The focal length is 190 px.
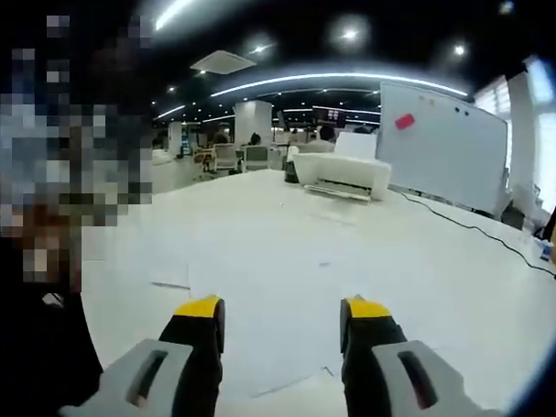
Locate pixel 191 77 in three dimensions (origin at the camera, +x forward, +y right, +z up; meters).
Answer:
(3.308, -1.959, 2.984)

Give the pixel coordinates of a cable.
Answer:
[464,225]

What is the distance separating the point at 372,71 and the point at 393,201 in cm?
377.2

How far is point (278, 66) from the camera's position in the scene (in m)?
3.207

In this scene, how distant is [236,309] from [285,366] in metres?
0.101

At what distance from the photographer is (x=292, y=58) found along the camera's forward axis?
2.826m

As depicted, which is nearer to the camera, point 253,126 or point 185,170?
point 185,170

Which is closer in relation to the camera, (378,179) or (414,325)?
(414,325)

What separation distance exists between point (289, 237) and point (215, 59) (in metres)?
3.415

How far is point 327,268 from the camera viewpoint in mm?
312

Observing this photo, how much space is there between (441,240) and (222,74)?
473.0 centimetres

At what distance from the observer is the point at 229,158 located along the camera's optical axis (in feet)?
12.095

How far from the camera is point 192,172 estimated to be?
14.542 feet

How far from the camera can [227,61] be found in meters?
2.564

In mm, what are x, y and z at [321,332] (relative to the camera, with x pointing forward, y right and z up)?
(189, 50, -145)

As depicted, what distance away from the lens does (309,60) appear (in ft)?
9.361

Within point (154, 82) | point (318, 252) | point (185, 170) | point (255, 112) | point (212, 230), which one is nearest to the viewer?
point (318, 252)

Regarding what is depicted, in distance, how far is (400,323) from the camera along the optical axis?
0.182 m
